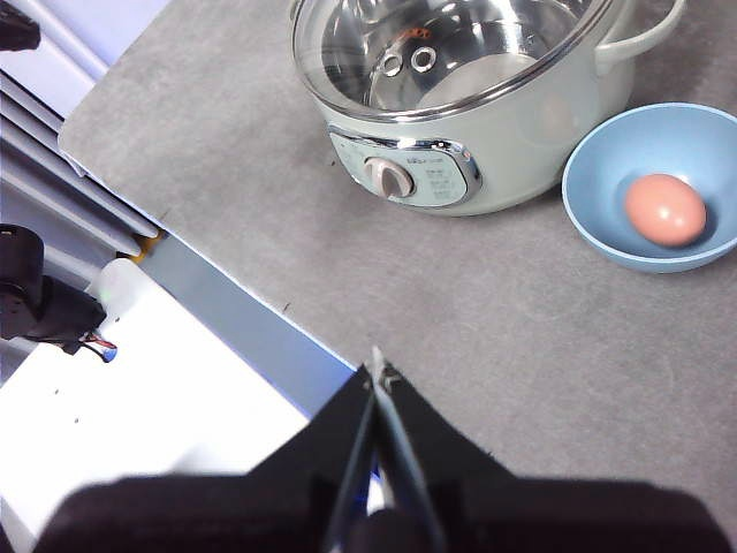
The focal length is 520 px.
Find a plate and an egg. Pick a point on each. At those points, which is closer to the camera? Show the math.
Plate: at (600, 196), depth ≈ 37.8 cm
Egg: at (663, 209), depth ≈ 34.2 cm
Depths: 34.2 < 37.8
Closer: egg
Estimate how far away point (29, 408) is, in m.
0.530
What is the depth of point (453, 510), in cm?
6.3
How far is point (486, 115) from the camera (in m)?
0.318
